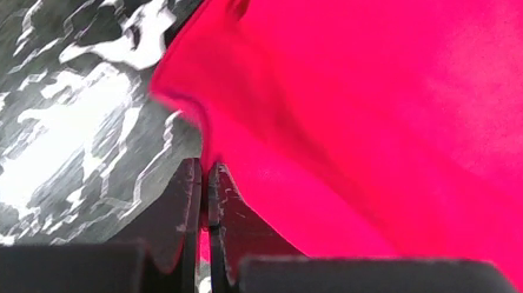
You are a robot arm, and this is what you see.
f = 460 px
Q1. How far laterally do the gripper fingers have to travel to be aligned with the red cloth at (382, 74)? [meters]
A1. About 0.101 meters to the right.

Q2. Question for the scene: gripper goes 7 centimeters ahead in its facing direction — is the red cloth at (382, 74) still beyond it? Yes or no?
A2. yes

